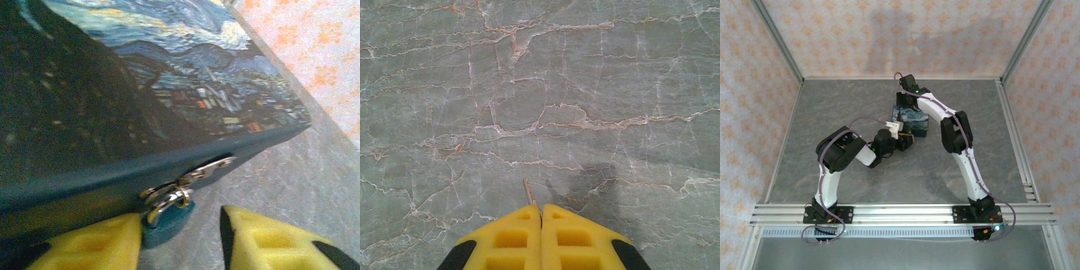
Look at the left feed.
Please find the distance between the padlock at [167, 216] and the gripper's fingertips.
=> 0.8 centimetres
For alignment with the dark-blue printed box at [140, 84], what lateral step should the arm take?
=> Left: 1.2 centimetres
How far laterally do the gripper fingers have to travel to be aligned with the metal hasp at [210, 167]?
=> Right: 1.1 centimetres
